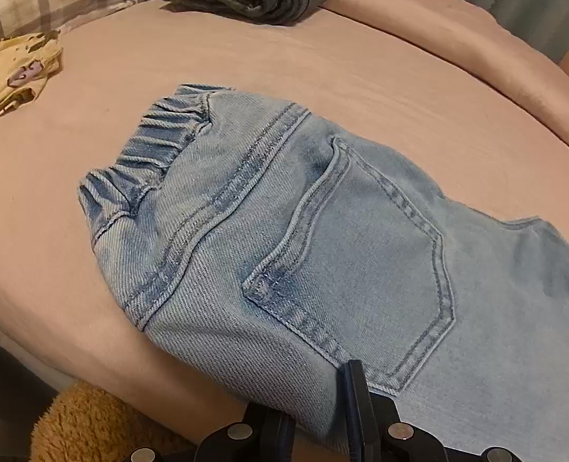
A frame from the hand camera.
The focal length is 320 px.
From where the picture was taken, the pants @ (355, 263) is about 146 millimeters away.
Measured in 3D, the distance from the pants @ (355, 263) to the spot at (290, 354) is 68 millimeters.
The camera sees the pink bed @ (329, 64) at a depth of 341 millimeters.
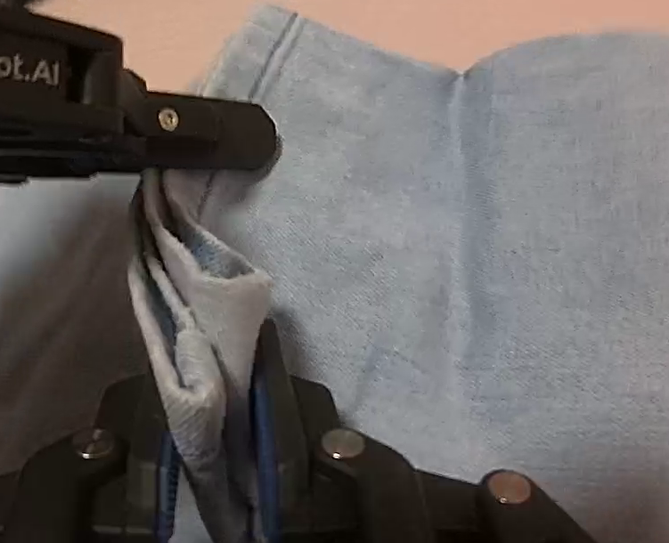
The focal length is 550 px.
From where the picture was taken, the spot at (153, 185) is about 128 millimeters away.
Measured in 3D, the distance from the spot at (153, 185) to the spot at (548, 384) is 106 millimeters.
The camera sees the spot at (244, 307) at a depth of 115 millimeters.
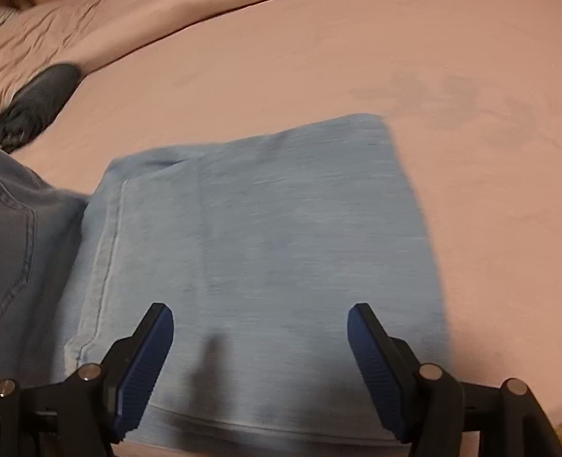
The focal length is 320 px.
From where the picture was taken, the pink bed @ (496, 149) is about 170 millimeters away.
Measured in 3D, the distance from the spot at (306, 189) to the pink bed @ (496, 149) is 132 millimeters.
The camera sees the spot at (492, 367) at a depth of 108 millimeters.
